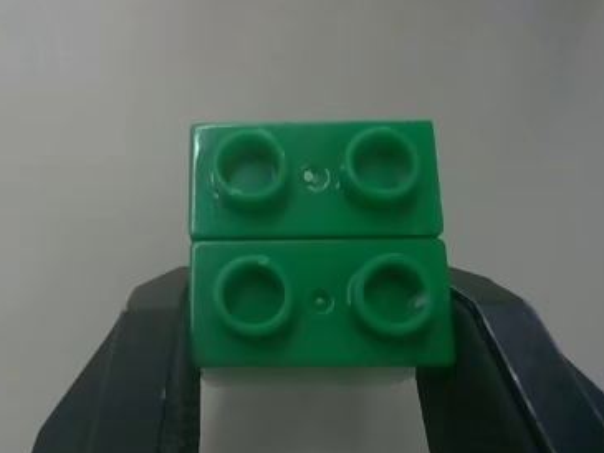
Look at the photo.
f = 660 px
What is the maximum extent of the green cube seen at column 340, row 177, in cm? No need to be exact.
approx. 3 cm

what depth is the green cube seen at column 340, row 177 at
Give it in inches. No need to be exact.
approx. 3 in

